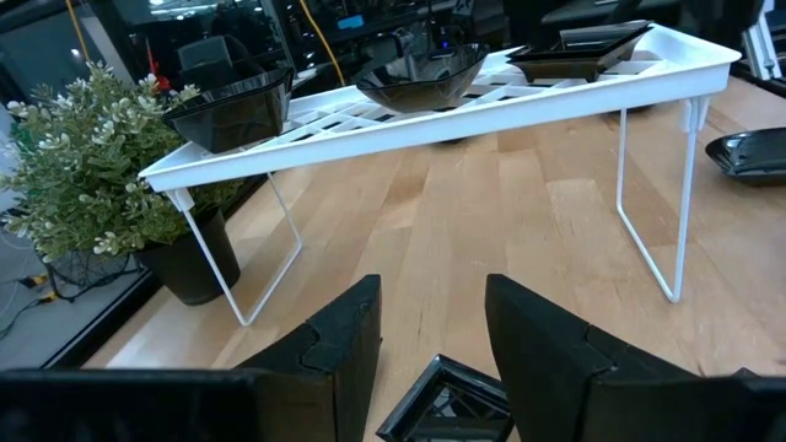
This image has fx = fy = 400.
- What planar nudge makes the fingers point straight at the small square plate seen at (445,399)?
- The offset is 1.8 cm right and 12.1 cm down.
- How far is the small square plate seen at (445,399) from me, looking through this camera?
- The depth is 23.3 cm.
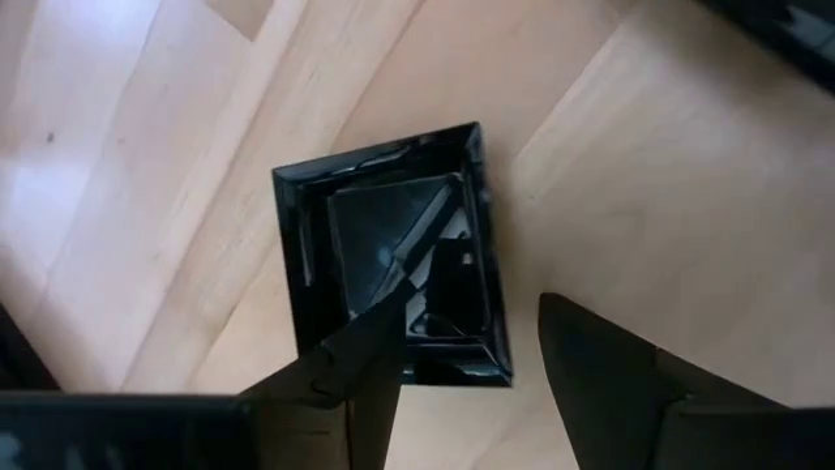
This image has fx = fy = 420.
- What planar nudge makes the fingers point straight at the square plate seen at (398,266)?
- The offset is 1.6 cm left and 0.9 cm up.
- How far is the square plate seen at (398,266) from me, looking through this camera?
- The depth is 11.5 cm.
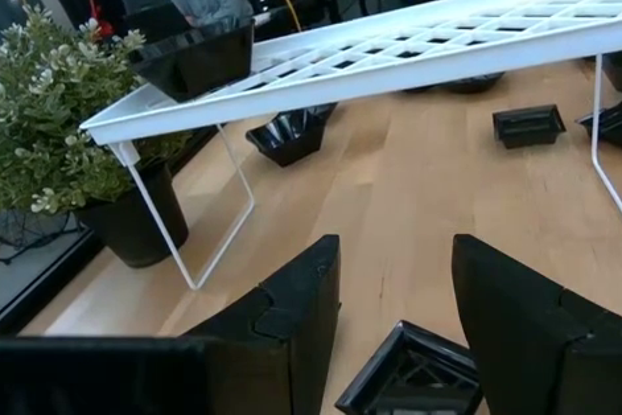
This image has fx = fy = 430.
- What planar nudge makes the fingers point straight at the small square plate seen at (412,369)?
- The offset is 2.0 cm right and 12.0 cm down.
- How far is the small square plate seen at (412,369) from me, looking through this camera?
- The depth is 23.2 cm.
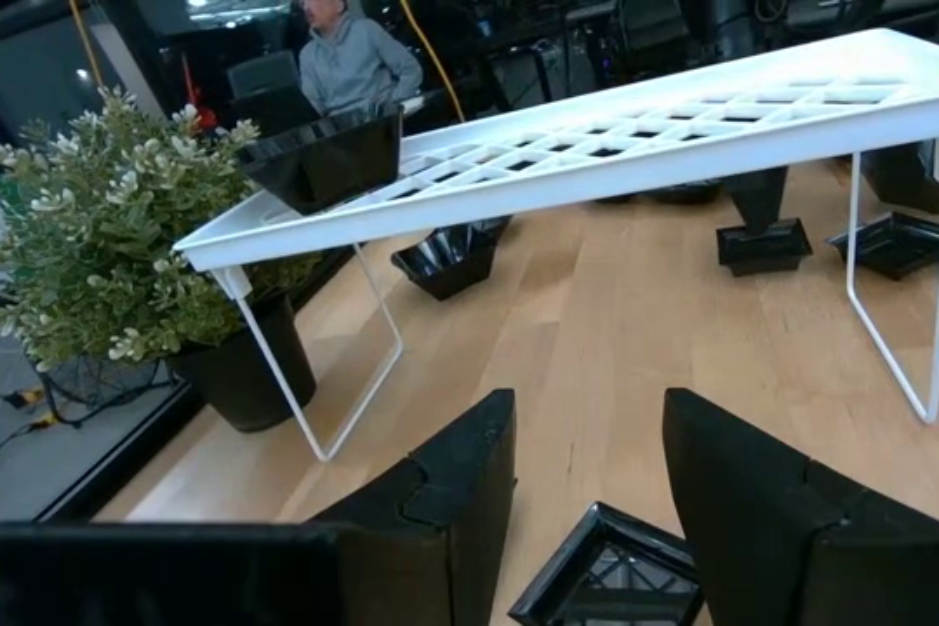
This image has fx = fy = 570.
- What planar nudge makes the fingers point straight at the small green potted plant seen at (117,228)?
- The offset is 22.5 cm left and 0.1 cm up.
- How far is the square plate seen at (611,566) from me, looking through this camera?
- The depth is 23.2 cm.
